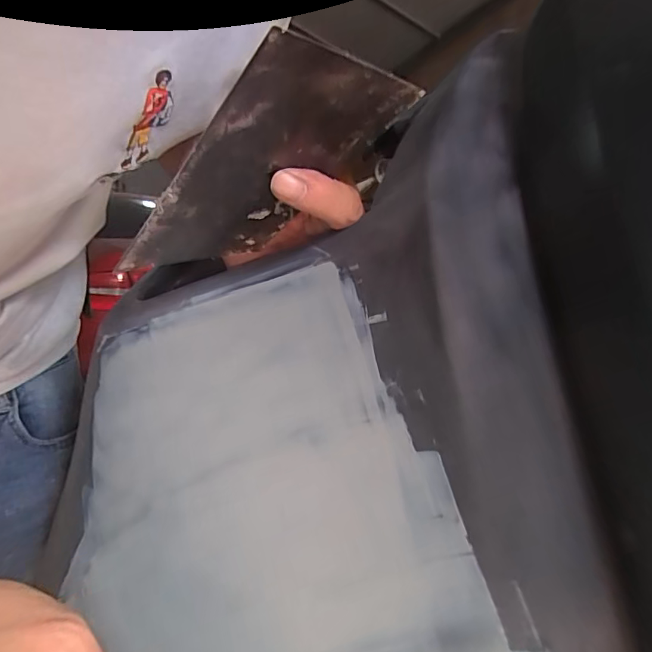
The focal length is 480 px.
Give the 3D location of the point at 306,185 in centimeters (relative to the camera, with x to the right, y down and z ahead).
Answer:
(-0.9, -6.0, 20.4)

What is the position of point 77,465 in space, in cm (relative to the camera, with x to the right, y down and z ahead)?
(-17.0, 9.5, 32.6)

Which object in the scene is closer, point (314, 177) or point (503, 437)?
point (503, 437)

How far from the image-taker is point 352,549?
193mm

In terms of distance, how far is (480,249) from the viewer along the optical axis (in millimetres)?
190

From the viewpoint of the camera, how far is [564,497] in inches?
6.25

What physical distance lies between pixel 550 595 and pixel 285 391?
131 millimetres

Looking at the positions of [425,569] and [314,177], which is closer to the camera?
[425,569]

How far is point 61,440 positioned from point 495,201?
0.413 metres

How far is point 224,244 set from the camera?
0.816ft

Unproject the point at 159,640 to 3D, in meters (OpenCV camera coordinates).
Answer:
(-0.083, 0.156, 0.237)

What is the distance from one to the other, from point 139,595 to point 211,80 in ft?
0.917

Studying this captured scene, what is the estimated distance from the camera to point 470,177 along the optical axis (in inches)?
8.17

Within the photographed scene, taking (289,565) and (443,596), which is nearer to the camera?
(443,596)

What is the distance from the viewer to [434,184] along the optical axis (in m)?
0.209

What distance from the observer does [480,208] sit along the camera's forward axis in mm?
198

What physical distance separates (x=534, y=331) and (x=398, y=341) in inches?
2.09

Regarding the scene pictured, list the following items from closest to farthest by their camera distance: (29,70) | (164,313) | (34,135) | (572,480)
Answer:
1. (572,480)
2. (29,70)
3. (34,135)
4. (164,313)

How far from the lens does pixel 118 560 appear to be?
0.268m

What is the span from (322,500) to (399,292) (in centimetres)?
9.6

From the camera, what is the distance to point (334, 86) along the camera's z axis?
0.543ft

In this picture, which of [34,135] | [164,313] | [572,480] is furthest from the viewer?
[164,313]

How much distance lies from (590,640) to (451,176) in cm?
17.7
